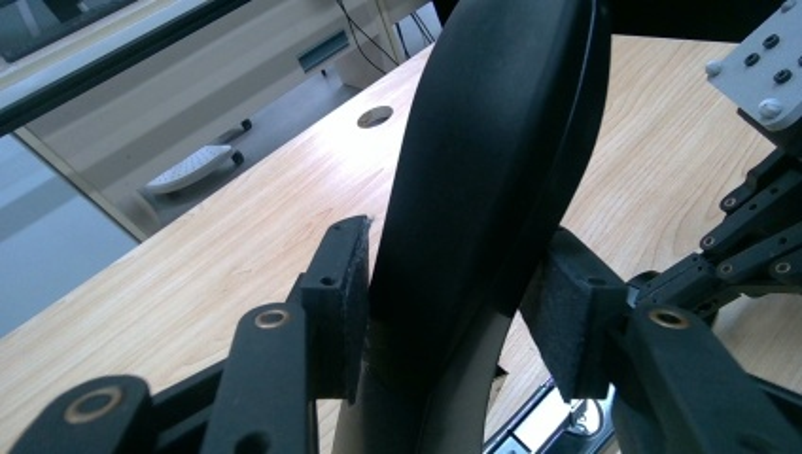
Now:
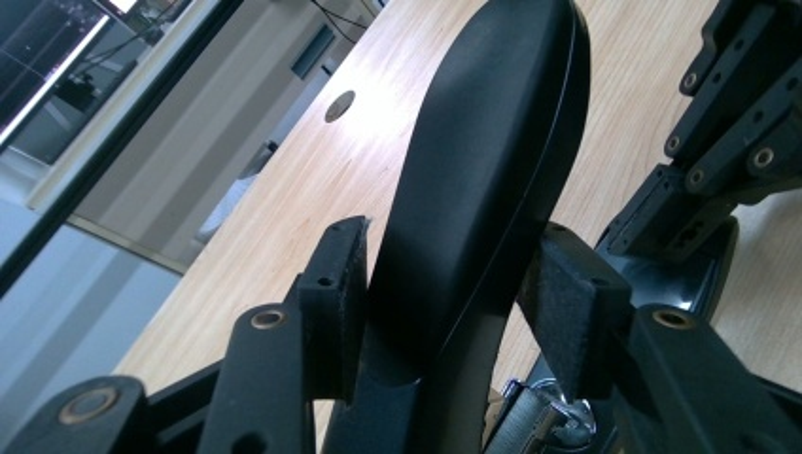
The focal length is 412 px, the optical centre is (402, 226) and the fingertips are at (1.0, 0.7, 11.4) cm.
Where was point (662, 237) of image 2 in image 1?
[682, 303]
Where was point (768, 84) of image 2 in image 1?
[794, 222]
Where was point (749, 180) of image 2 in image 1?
[768, 279]
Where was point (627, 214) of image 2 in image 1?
[658, 282]
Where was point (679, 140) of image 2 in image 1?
[715, 240]
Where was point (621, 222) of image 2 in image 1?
[652, 286]
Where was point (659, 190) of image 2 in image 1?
[692, 270]
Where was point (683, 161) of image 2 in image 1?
[712, 255]
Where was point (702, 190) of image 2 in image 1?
[730, 278]
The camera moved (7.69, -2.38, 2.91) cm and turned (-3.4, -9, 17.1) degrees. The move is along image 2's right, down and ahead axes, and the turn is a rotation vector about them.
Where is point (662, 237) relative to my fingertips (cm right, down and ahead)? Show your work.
Match in image 1: (682, 303)
Lens distortion: small
Without the rotation = (682, 303) rotated by (3.4, 9, -17.1) degrees = (795, 180)
Shift in x = 795 - 662 = 133 px
Pixels from centre = 795 - 402 = 393 px
Depth = (focal length * move right - pixels from centre * move ahead) / shift = (412 * 7.69 - 393 * 2.91) / 133 = (3168.28 - 1143.63) / 133 = 2024.65 / 133 = 15.2 cm
Right of the camera = (x - centre x) * depth / focal length = (662 - 402) * 15.2 / 412 = 9.6 cm
Down from the camera = (y - centre y) * depth / focal length = (237 - 226) * 15.2 / 412 = 0.4 cm
Offset = (right, down, depth) - fingertips = (9.6, 0.4, 15.2) - (1.0, 0.7, 11.4) = (8.6, -0.3, 3.8) cm
Would the fingertips close on that exact spot? no
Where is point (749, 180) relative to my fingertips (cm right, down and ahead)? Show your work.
Match in image 1: (768, 279)
Lens distortion: small
Without the rotation = (768, 279) rotated by (3.4, 9, -17.1) degrees = (900, 122)
Shift in x = 900 - 749 = 151 px
Pixels from centre = 900 - 402 = 498 px
Depth = (focal length * move right - pixels from centre * move ahead) / shift = (412 * 7.69 - 498 * 2.91) / 151 = (3168.28 - 1449.18) / 151 = 1719.1 / 151 = 11.4 cm
Right of the camera = (x - centre x) * depth / focal length = (749 - 402) * 11.4 / 412 = 9.6 cm
Down from the camera = (y - centre y) * depth / focal length = (180 - 226) * 11.4 / 412 = -1.3 cm
Offset = (right, down, depth) - fingertips = (9.6, -1.3, 11.4) - (1.0, 0.7, 11.4) = (8.6, -2.0, 0.0) cm
Would the fingertips close on that exact spot? no
